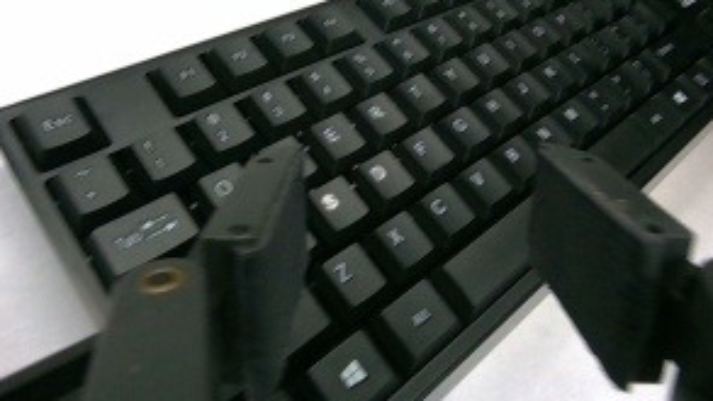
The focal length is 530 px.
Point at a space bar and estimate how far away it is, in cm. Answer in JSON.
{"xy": [485, 266], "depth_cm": 15.6}
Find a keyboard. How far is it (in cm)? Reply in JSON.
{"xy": [582, 37], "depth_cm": 24.1}
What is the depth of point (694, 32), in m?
0.268
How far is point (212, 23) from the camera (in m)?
0.208
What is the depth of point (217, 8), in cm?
21.3
